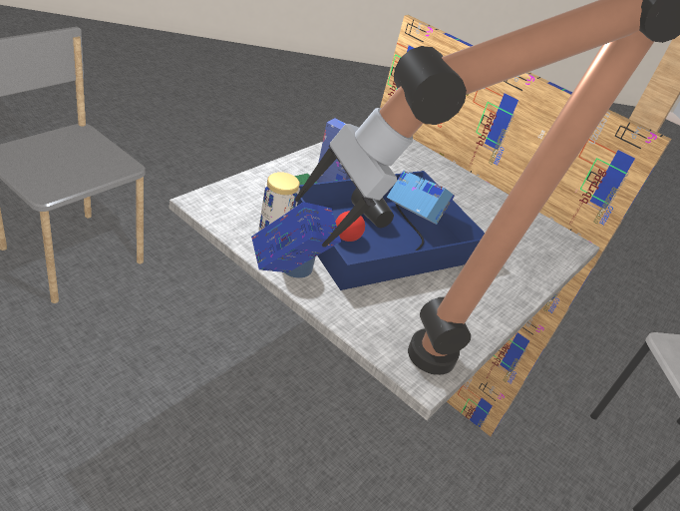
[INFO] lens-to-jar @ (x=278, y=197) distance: 1.38 m
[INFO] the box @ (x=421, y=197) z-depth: 1.55 m
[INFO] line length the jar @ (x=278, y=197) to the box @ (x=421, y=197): 0.38 m
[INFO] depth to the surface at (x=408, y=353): 1.26 m
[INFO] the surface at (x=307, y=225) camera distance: 0.93 m
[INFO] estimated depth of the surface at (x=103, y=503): 1.80 m
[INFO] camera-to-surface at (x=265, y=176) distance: 1.66 m
